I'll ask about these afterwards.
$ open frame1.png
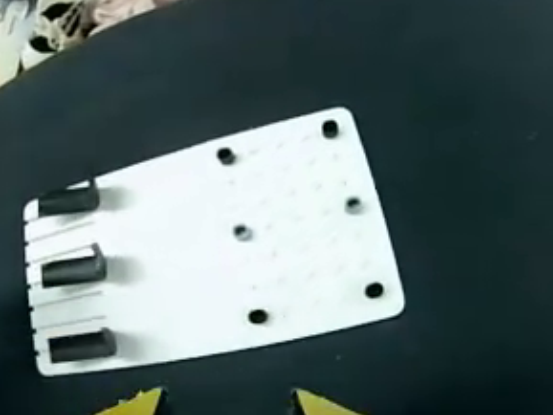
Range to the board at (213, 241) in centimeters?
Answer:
About 29.0cm
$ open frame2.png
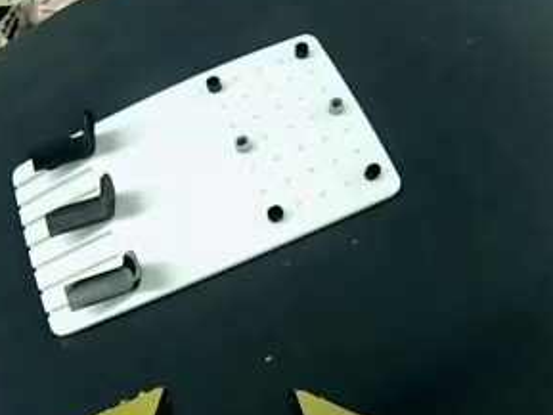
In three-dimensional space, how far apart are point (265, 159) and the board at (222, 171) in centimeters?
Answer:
About 3.3cm
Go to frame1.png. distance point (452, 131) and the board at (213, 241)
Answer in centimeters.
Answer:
About 20.5cm
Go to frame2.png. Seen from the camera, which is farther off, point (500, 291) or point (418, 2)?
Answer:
Point (418, 2)
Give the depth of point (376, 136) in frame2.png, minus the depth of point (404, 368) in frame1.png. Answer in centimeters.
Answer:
5.5cm
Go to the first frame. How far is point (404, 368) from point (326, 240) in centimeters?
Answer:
About 10.7cm
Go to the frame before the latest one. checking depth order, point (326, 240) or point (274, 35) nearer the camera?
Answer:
Point (326, 240)
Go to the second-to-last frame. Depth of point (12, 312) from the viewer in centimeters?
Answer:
About 30.8cm
